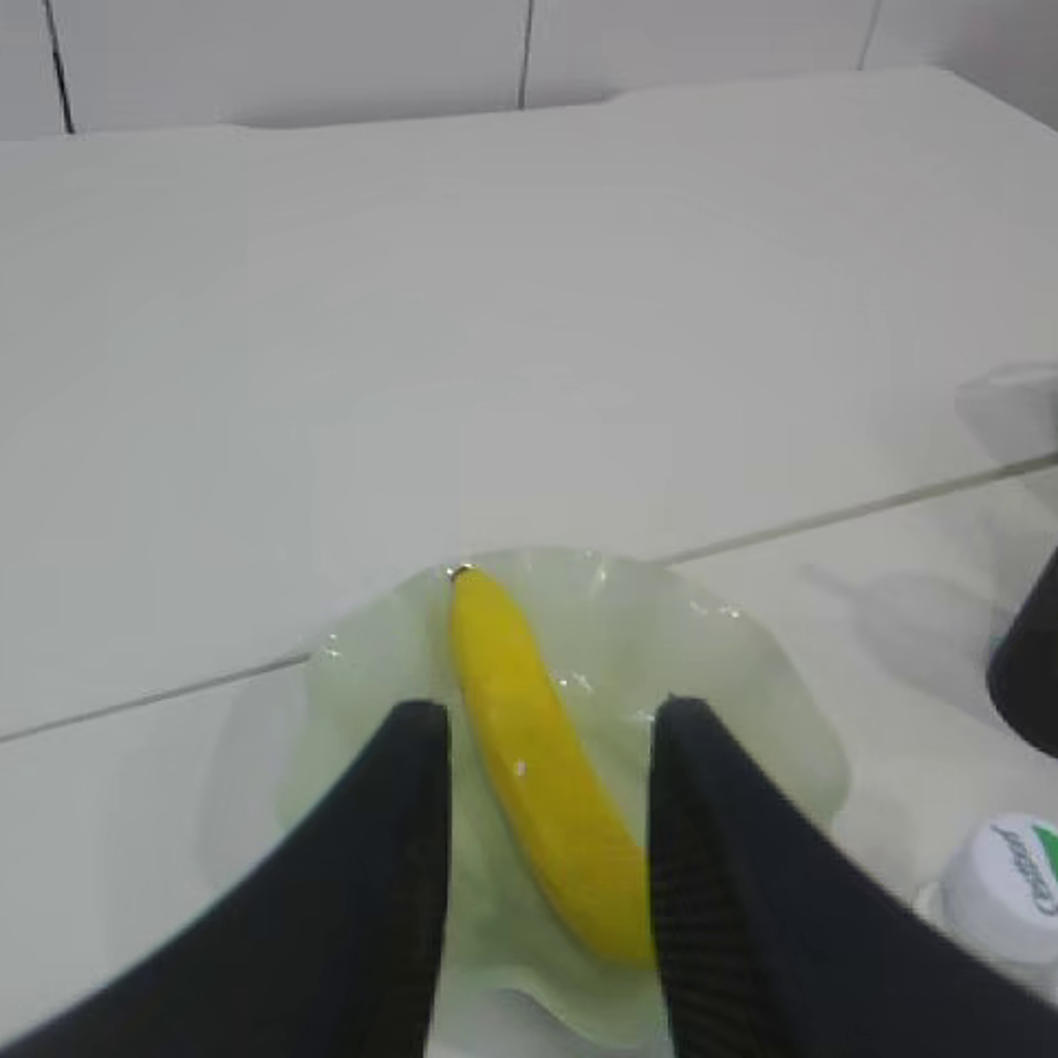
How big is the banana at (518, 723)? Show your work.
Physical span ≈ 17.3 cm
Endpoints: (452, 591), (638, 964)
Span in the image = √((638 - 452)² + (964 - 591)²) = 417 px
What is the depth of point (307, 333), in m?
0.719
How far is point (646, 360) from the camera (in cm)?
73.0
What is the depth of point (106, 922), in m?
0.411
